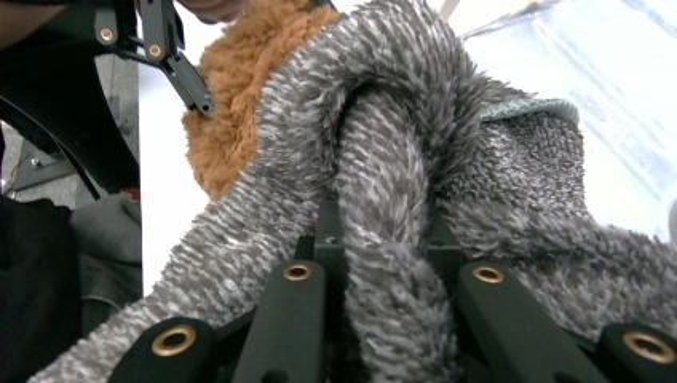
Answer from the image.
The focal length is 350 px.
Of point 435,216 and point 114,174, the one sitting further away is point 114,174.
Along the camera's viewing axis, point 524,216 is 95 mm out.
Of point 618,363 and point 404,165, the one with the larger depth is point 404,165.
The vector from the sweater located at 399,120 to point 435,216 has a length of 28 mm.
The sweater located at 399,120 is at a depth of 83 mm.
